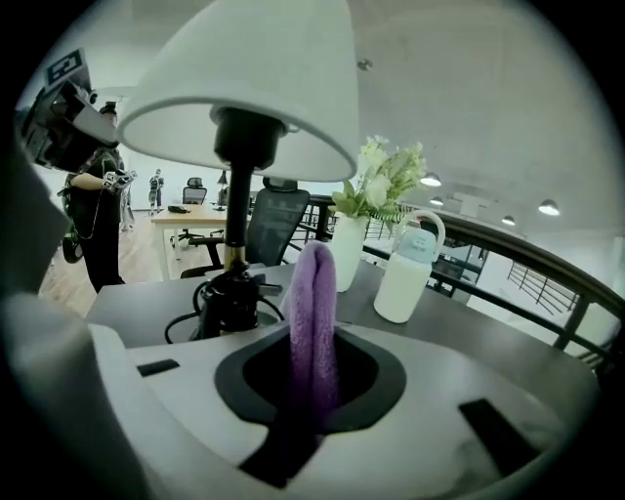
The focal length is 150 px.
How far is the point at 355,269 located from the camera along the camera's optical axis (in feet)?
1.066

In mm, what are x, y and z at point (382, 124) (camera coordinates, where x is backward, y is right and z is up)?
(-2446, 1456, 2612)

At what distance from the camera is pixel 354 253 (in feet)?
1.003

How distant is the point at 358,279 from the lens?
1.396 feet

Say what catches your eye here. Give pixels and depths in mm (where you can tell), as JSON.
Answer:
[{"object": "folded purple cloth", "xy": [314, 304], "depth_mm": 90}, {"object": "shade", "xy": [245, 89]}]

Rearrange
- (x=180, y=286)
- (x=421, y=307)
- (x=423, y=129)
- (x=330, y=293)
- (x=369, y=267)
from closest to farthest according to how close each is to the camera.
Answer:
(x=330, y=293) < (x=180, y=286) < (x=421, y=307) < (x=369, y=267) < (x=423, y=129)

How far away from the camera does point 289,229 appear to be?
0.730 metres

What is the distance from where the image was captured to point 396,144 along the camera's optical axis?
2902mm

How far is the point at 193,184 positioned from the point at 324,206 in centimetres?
273.4

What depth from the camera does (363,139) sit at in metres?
2.691

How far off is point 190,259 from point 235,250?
2.372 m

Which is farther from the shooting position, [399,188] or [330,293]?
[399,188]

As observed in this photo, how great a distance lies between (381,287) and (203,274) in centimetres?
94.6

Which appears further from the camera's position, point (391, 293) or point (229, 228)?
point (391, 293)

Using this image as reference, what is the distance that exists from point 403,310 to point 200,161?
1.233ft

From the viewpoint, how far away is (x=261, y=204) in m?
0.931

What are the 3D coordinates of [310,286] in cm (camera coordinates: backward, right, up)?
(-9.5, -0.3, -2.7)

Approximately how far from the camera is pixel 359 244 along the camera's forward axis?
30.3 cm
